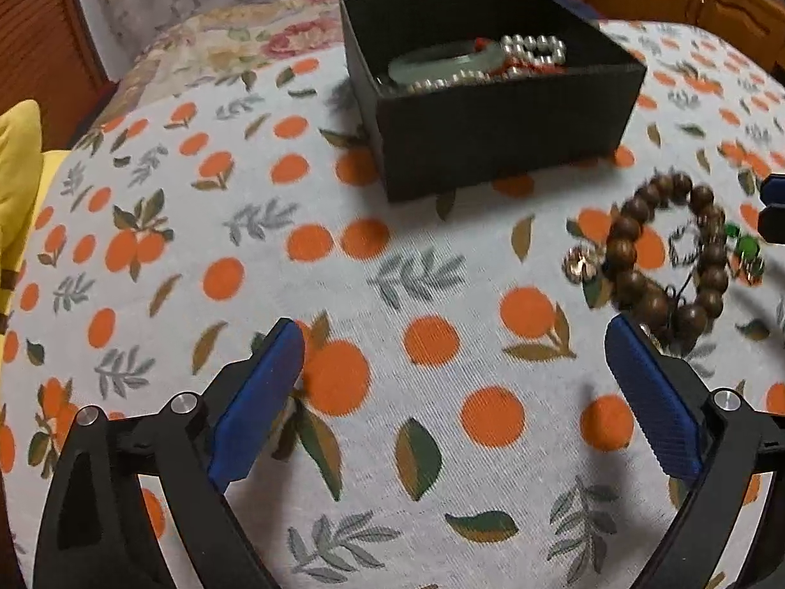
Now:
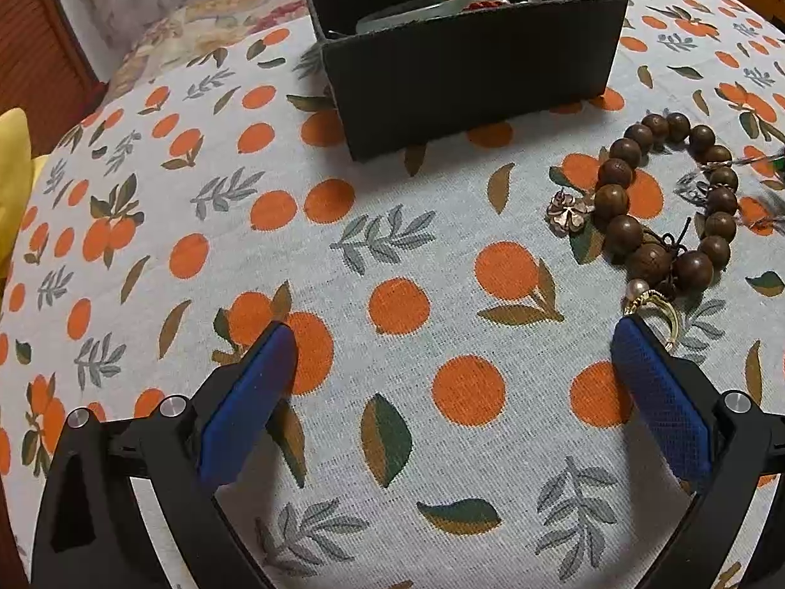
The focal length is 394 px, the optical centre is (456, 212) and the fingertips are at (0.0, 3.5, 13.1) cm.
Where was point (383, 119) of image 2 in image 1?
[420, 167]
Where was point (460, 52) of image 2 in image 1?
[498, 113]
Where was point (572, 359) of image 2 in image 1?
[583, 391]
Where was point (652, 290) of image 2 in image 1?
[653, 335]
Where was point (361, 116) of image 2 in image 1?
[402, 164]
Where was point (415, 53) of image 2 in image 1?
[460, 113]
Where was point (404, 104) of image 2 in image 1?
[442, 156]
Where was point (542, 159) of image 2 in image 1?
[560, 212]
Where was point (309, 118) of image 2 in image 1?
[343, 155]
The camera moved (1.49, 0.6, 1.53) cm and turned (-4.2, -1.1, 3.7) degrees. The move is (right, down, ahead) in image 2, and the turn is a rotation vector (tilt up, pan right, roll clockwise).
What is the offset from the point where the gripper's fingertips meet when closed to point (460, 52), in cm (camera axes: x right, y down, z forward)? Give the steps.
In image 1: (498, 113)
Lens distortion: small
Without the rotation = (498, 113) rotated by (4.2, 1.1, -3.7) degrees = (499, 79)
Disparity in x = 499 - 460 = 39 px
Pixels from centre = 499 - 456 = 43 px
Depth = (focal length * move right - pixels from centre * move ahead) / disparity = (394 * 1.49 - 43 * 1.53) / 39 = (587.06 - 65.79) / 39 = 521.27 / 39 = 13.4 cm
Right of the camera: about 0.2 cm
Down from the camera: about -5.8 cm
Offset = (right, down, depth) - fingertips = (0.2, -5.8, 13.4) - (0.0, 3.5, 13.1) = (0.2, -9.3, 0.3) cm
Between the fingers? no
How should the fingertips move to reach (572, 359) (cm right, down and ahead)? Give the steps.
In image 1: (583, 391)
Lens distortion: too large to triangulate
Estimated depth: about 11.1 cm
Right of the camera: about 3.6 cm
Down from the camera: about 4.5 cm
Offset = (right, down, depth) - fingertips = (3.6, 4.5, 11.1) - (0.0, 3.5, 13.1) = (3.6, 1.0, -2.0) cm
Between the fingers? maybe
